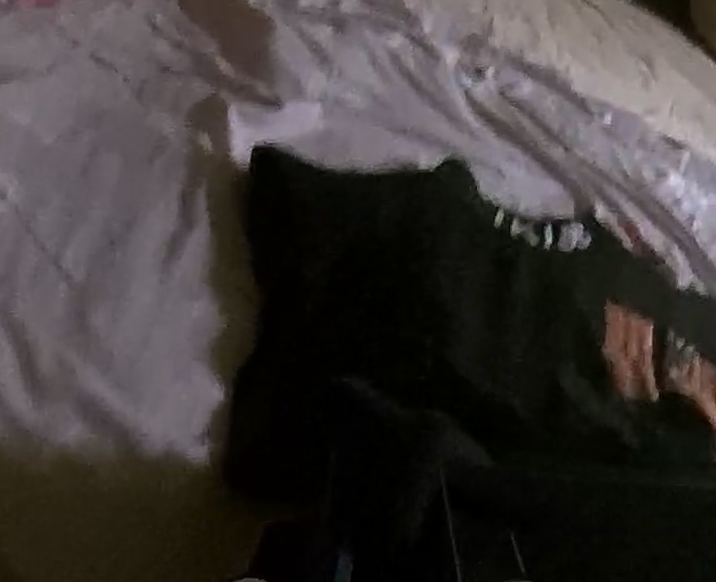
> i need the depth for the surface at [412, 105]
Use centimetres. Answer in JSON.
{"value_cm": 56.0}
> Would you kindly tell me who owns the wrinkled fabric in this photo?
I'm sorry, but I can't tell who owns it from the photo.
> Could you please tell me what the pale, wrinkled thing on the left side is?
It looks like a piece of cloth, possibly a garment.
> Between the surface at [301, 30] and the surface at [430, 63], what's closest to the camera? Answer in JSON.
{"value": "surface at [301, 30]"}
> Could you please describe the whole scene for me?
The photo is a dim, blurry view of what look like pieces of fabric or clothing spread over a surface. Pale, wrinkled cloth lies on the left and along the top, while a large black item fills much of the middle and right. There are some white marks and orange patches towards the right side.
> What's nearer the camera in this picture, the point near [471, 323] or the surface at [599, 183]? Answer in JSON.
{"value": "point near [471, 323]"}
